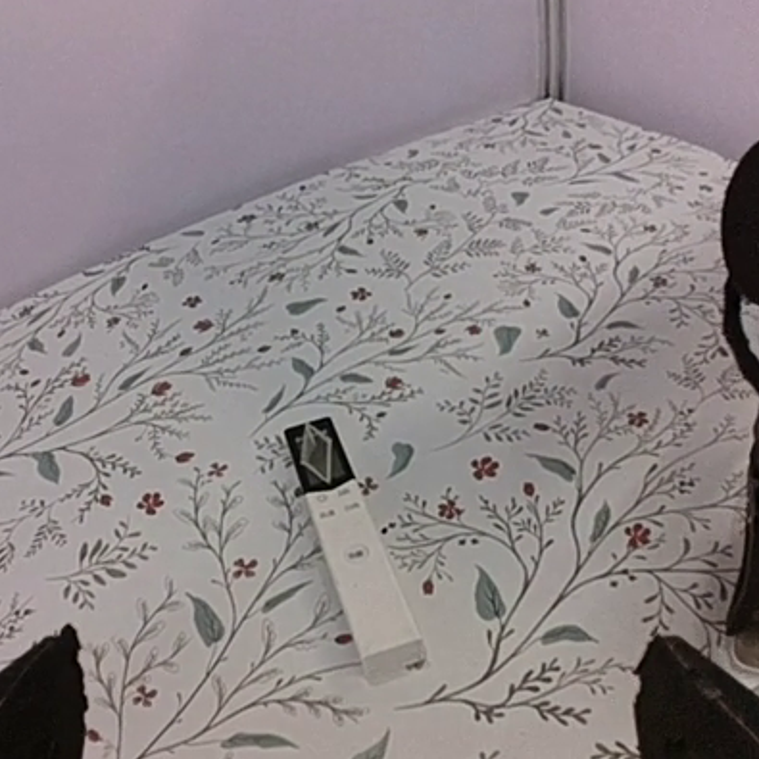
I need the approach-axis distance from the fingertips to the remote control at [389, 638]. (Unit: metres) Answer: 0.124
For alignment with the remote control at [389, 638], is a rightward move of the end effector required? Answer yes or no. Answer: yes
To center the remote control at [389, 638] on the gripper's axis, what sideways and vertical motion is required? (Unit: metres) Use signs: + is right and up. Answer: [0.012, -0.140]
